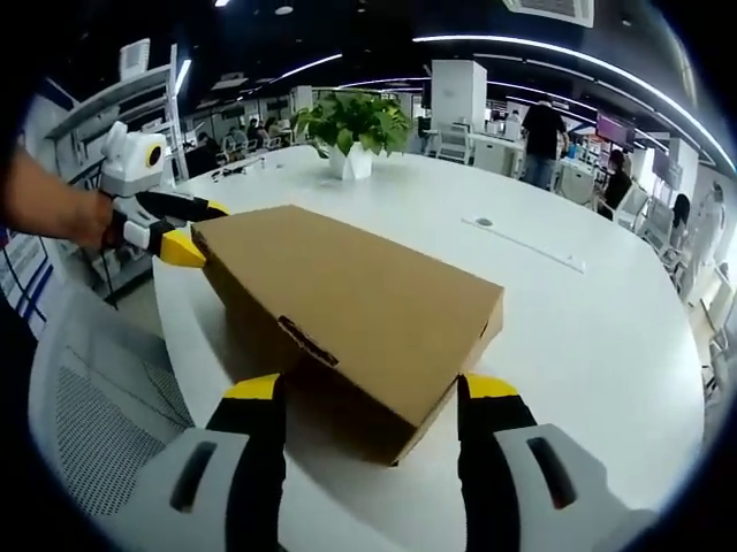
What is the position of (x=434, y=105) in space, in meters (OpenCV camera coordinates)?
(1.491, -3.803, 4.437)

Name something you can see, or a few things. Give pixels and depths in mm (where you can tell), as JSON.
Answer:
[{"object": "closed box", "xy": [357, 316], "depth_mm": 121}, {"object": "white table", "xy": [599, 334]}]

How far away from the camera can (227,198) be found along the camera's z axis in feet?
2.332

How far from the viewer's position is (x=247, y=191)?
0.746 m

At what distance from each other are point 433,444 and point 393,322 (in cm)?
13.5

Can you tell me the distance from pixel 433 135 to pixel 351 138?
317.1 cm

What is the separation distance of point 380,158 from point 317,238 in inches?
40.16

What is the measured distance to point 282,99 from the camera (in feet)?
17.767

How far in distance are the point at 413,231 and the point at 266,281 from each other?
35.5 centimetres

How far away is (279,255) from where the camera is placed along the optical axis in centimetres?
16.9

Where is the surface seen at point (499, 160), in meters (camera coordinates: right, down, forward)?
(1.640, -1.409, 2.515)

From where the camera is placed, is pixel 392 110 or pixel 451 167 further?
pixel 451 167

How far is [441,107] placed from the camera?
4.370 m

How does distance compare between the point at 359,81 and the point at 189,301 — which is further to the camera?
the point at 359,81

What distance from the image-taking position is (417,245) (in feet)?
1.354

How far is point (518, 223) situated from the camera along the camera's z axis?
49.4cm

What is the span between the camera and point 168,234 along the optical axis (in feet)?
0.513

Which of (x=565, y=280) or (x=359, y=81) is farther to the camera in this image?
(x=359, y=81)
